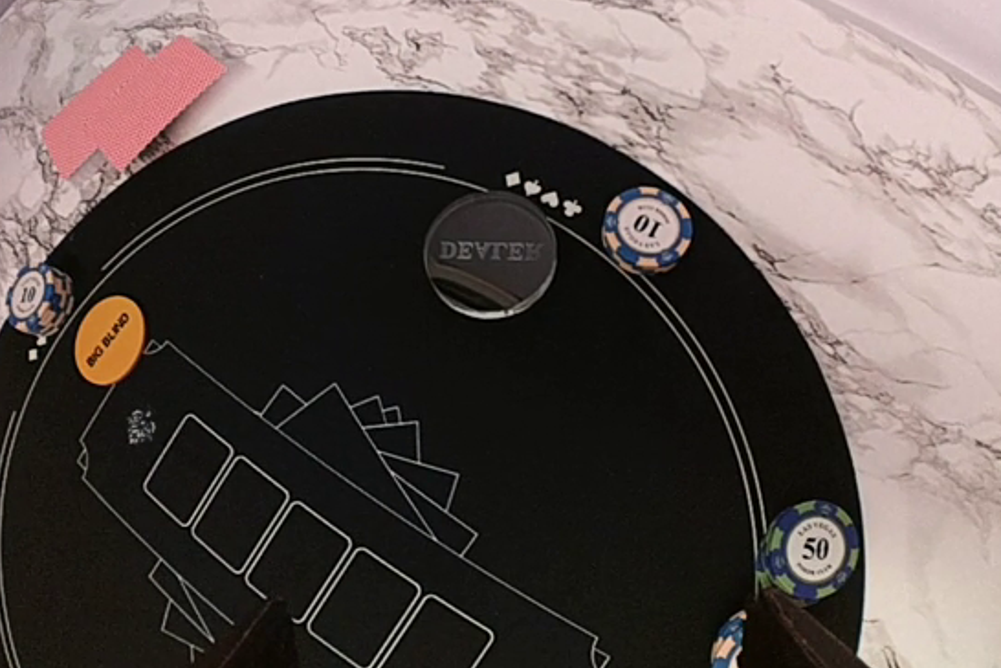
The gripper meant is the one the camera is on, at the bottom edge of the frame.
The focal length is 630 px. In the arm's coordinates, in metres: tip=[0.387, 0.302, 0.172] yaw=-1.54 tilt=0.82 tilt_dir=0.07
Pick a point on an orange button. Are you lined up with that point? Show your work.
Orange button: at (112, 334)
Spot straight below the gripper: (538, 585)
Gap right in the image ~ -0.220 m
Gap up in the image ~ 0.112 m
Image right, in the arm's axes = (cos(yaw), sin(yaw)) = (cos(-1.54), sin(-1.54)) = (0.031, -1.000)
Image up, in the arm's axes = (-sin(yaw), cos(yaw)) = (1.000, 0.031)
Move = gap right * image right + gap up * image up = -0.220 * (0.031, -1.000) + 0.112 * (1.000, 0.031) = (0.105, 0.223) m
New position = tip + move = (0.387, 0.302) + (0.105, 0.223) = (0.492, 0.525) m
Length of the move = sqrt(0.105**2 + 0.223**2) = 0.246 m
Lined up (within 0.02 m)? 0.246 >= 0.02, so no
